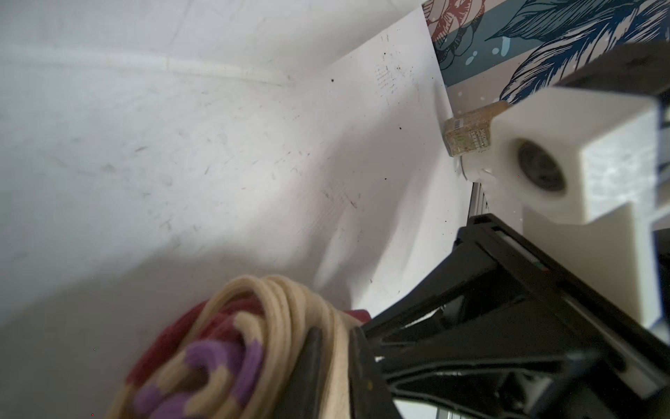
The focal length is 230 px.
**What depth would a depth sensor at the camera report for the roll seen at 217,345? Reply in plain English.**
6.9 cm, roughly.

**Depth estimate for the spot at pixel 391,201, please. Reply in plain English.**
Depth: 22.2 cm.

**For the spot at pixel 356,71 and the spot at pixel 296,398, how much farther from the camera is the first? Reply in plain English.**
Roughly 14.1 cm farther from the camera.

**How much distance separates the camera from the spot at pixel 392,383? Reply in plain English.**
The depth is 10.1 cm.

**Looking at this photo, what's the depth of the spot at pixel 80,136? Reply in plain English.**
It's roughly 6.9 cm from the lens.

